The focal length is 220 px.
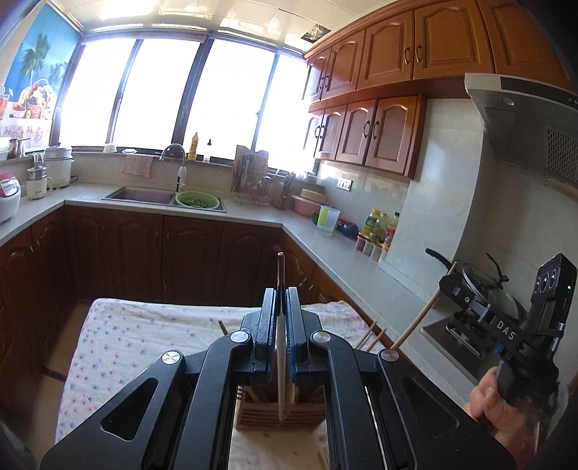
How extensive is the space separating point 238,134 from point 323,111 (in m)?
0.737

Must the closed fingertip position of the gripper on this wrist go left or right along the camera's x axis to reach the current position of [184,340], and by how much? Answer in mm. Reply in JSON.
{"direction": "left", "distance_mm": 209}

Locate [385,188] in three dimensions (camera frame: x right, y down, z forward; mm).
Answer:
(688, -310, 1282)

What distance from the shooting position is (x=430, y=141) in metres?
0.750

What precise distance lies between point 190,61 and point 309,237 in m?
1.772

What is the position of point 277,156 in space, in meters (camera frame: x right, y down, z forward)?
(-0.003, -0.736, 1.926)

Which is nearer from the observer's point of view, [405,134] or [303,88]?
[405,134]

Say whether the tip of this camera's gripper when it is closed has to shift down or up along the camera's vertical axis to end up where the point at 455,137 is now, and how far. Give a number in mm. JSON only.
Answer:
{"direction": "up", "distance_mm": 440}

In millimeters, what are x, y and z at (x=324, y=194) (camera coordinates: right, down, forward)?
(422, -385, 1957)

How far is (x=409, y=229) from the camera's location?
869 millimetres

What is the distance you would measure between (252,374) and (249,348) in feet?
0.039

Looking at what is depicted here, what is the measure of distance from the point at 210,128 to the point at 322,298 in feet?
5.187

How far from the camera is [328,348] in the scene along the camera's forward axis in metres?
0.074

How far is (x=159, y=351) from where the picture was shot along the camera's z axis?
375mm

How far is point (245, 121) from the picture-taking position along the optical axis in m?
1.736

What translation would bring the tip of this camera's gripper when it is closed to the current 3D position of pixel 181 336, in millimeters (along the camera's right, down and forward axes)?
(-217, 188, 304)

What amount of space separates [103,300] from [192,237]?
80.5 cm

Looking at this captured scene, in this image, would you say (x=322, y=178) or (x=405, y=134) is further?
(x=322, y=178)

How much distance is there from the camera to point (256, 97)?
66.32 inches

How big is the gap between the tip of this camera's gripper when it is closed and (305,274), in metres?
0.953

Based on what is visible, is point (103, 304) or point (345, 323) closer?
point (103, 304)

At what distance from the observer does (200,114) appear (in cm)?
158.5

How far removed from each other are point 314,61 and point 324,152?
89.0cm

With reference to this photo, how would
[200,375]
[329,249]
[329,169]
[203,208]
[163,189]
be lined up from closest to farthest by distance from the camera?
[200,375], [329,249], [203,208], [163,189], [329,169]

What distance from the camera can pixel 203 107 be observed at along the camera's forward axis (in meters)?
1.575

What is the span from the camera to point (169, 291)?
128.4cm

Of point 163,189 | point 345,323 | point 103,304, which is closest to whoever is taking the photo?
point 103,304
